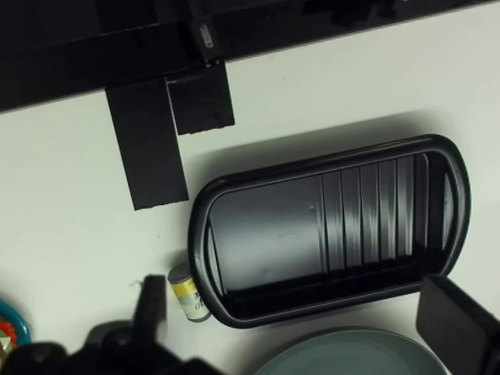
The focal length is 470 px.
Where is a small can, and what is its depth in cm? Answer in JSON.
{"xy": [180, 278], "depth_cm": 42.4}
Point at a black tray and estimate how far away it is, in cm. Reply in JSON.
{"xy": [322, 235], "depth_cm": 44.6}
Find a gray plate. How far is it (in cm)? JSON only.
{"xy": [356, 361], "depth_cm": 51.1}
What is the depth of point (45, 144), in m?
0.392
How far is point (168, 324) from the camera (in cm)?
47.5
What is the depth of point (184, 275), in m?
0.427
